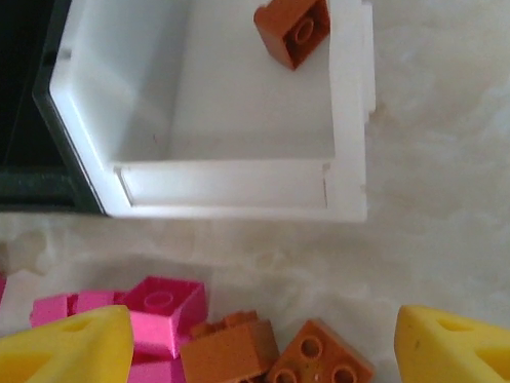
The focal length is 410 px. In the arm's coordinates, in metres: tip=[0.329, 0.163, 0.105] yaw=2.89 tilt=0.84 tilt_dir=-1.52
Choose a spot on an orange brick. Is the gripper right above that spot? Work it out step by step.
Orange brick: pixel (233, 349)
Where the gripper would land: (324, 322)
Gap right in the picture ≈ -0.034 m
Gap up in the picture ≈ -0.010 m
Picture right, in the arm's axes = (cos(yaw), sin(yaw)) = (cos(2.89), sin(2.89)) = (-0.969, 0.249)
Picture up, in the arm's axes = (-sin(yaw), cos(yaw)) = (-0.249, -0.969)
Move = gap right × picture right + gap up × picture up = -0.034 × (-0.969, 0.249) + (-0.010) × (-0.249, -0.969) = (0.035, 0.001) m
Goal = tip + move = (0.329, 0.163) + (0.035, 0.001) = (0.364, 0.164) m
Distance to move = √(0.035² + 0.001²) = 0.035 m
Lined up (within 0.02 m)? 0.035 ≥ 0.02, so no
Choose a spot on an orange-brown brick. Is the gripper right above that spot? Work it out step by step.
Orange-brown brick: pixel (292, 25)
Where the gripper would land: (324, 322)
Gap right in the picture ≈ -0.005 m
Gap up in the picture ≈ 0.132 m
Picture right, in the arm's axes = (cos(yaw), sin(yaw)) = (cos(2.89), sin(2.89)) = (-0.969, 0.249)
Picture up, in the arm's axes = (-sin(yaw), cos(yaw)) = (-0.249, -0.969)
Move = gap right × picture right + gap up × picture up = -0.005 × (-0.969, 0.249) + 0.132 × (-0.249, -0.969) = (-0.028, -0.129) m
Goal = tip + move = (0.329, 0.163) + (-0.028, -0.129) = (0.301, 0.034) m
Distance to move = √((-0.028)² + (-0.129)²) = 0.132 m
Lined up (within 0.02 m)? 0.132 ≥ 0.02, so no
